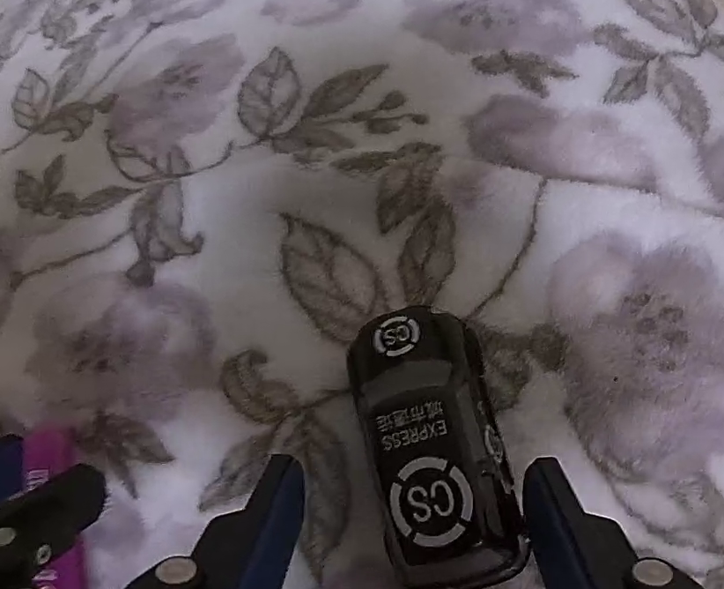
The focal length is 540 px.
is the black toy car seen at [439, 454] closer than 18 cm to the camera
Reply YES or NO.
YES
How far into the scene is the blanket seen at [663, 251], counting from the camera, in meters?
~0.146 m
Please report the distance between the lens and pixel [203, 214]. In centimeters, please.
~17.9 cm
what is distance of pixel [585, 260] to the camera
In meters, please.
~0.151 m
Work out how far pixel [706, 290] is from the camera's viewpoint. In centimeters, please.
~14.0 cm
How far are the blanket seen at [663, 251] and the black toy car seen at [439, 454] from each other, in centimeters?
~10.1 cm
